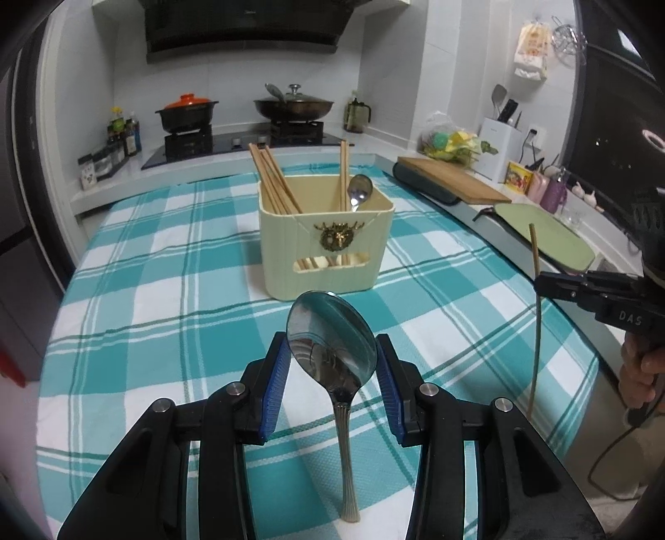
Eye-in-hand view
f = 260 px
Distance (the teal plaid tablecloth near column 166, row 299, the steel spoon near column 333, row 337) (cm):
29.6
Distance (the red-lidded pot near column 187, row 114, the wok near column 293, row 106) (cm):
37.4
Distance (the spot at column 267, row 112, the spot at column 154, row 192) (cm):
50.9
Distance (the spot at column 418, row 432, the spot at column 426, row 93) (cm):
111.5
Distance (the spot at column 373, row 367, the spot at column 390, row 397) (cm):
2.1
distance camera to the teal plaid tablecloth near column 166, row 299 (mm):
300
